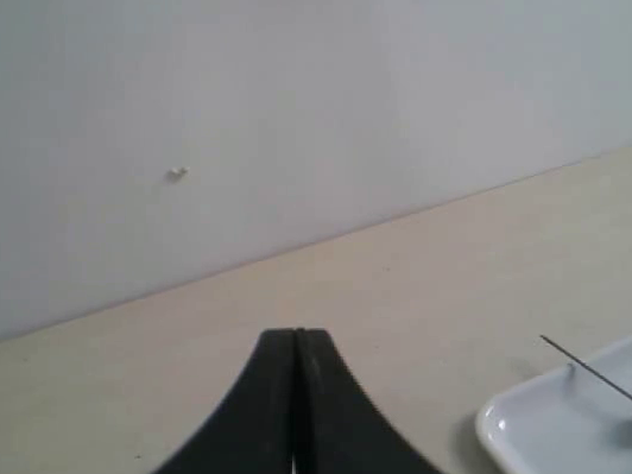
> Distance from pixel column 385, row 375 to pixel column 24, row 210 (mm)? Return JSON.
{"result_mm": 378}
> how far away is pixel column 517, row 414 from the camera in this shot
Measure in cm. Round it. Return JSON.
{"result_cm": 40}
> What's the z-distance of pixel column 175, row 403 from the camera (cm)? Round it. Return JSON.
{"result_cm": 48}
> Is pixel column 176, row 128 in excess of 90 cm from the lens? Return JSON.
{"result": false}
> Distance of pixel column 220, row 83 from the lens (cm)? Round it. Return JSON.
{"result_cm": 56}
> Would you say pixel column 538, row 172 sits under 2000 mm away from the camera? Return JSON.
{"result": true}
